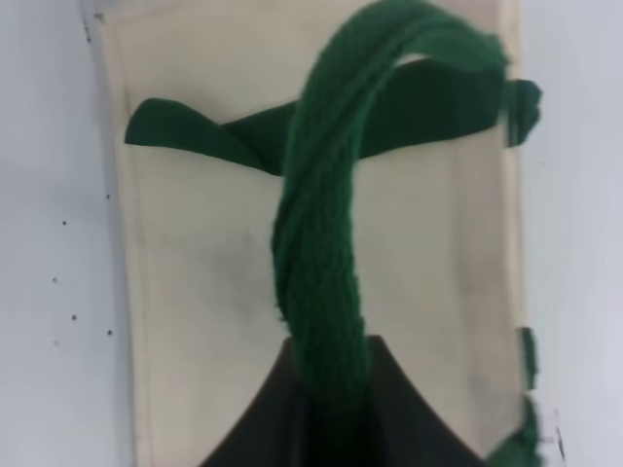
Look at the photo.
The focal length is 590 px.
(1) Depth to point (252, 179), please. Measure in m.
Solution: 0.388 metres
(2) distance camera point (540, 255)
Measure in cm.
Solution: 38.3 centimetres
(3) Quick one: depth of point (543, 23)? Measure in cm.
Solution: 38.4 centimetres
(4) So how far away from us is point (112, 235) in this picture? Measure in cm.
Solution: 39.3 centimetres
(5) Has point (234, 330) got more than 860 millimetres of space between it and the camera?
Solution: no
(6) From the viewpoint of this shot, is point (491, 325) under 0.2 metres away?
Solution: no
